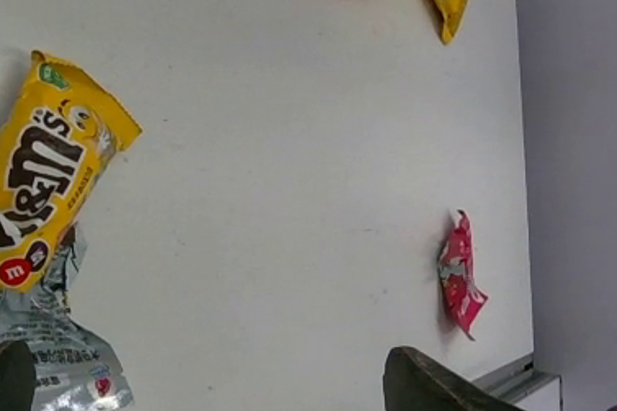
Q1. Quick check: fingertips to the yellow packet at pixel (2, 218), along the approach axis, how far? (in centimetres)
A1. 8.7cm.

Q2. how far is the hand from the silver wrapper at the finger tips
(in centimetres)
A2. 14.7cm.

